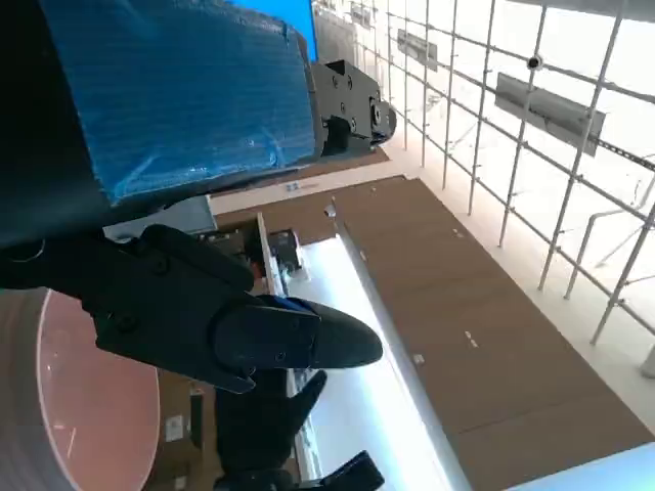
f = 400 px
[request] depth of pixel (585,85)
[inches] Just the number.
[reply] 103.3
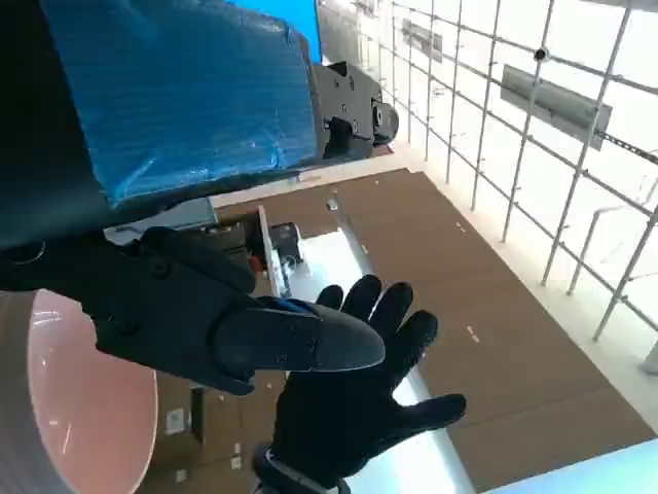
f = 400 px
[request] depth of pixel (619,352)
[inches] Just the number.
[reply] 97.1
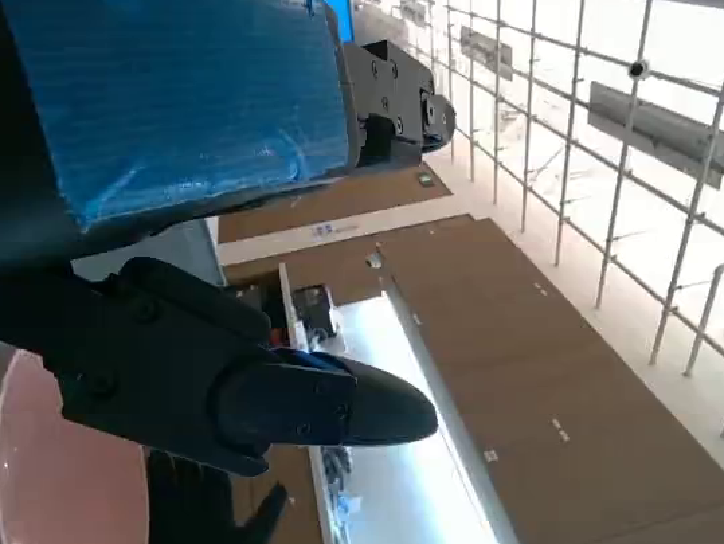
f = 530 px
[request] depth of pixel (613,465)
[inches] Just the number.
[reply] 89.5
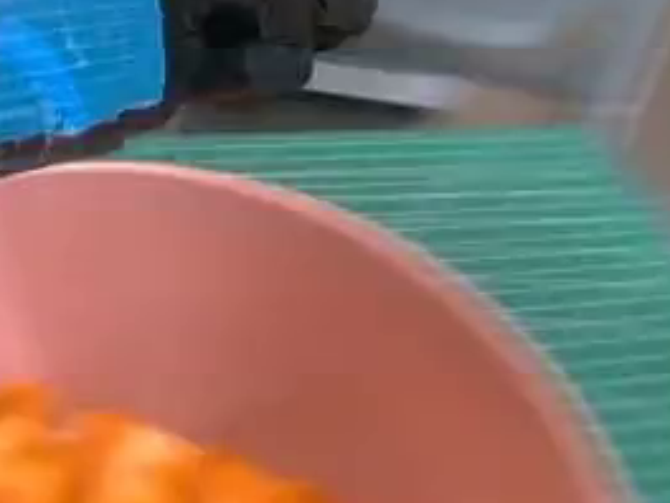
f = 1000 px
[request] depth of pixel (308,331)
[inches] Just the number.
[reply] 11.0
